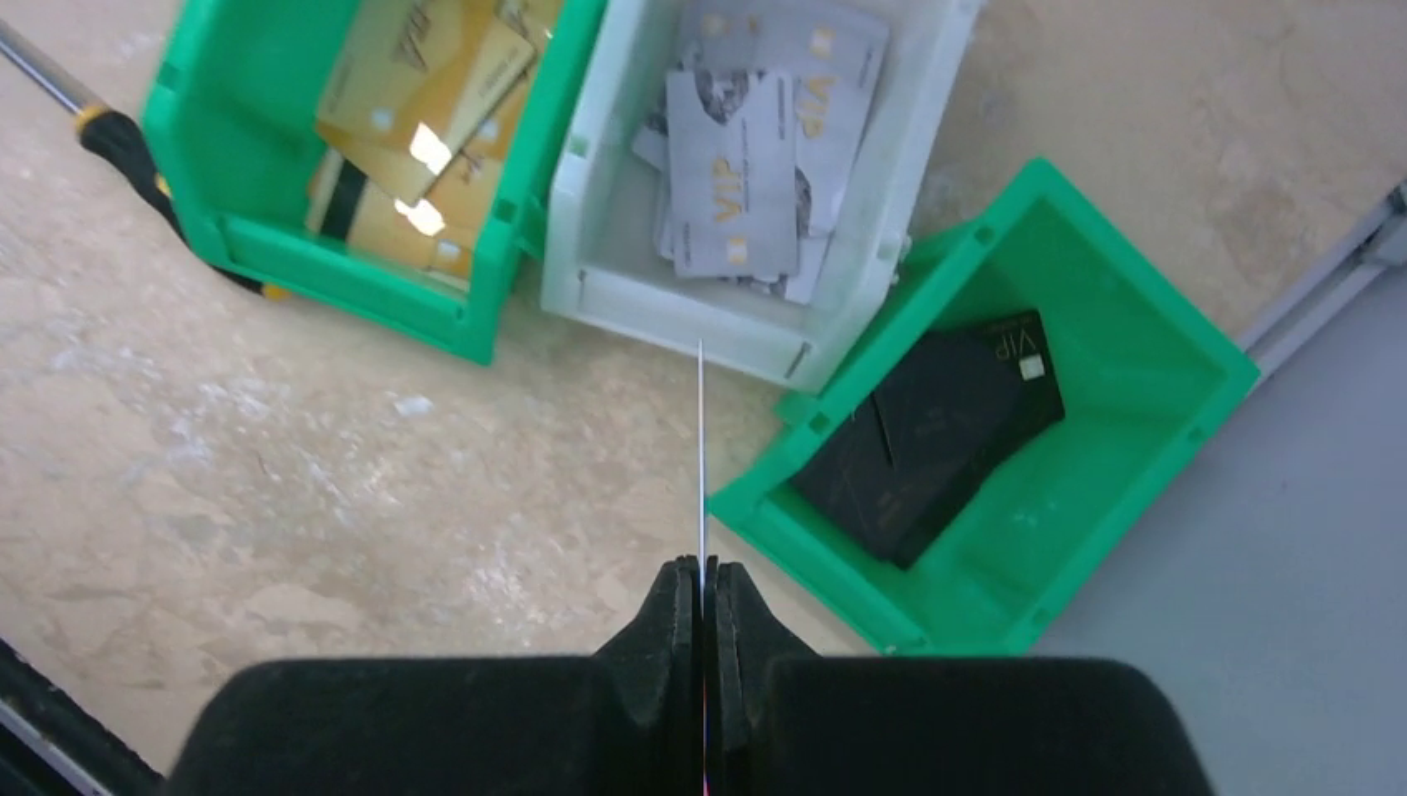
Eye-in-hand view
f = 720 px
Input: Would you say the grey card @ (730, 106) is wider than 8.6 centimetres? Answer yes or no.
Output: No
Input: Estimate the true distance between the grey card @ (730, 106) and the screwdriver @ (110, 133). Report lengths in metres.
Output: 0.248
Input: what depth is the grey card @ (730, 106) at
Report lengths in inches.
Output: 12.0
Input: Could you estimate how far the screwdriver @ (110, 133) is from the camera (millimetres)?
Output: 282
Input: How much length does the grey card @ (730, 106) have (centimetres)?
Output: 8.5
